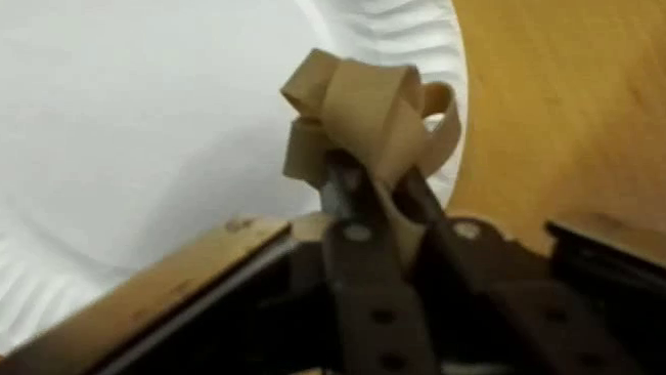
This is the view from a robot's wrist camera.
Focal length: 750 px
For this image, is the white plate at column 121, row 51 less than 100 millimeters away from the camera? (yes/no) No.
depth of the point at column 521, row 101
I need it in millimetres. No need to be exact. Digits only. 279
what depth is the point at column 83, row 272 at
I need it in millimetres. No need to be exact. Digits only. 290
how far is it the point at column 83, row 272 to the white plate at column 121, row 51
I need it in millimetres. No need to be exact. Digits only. 91
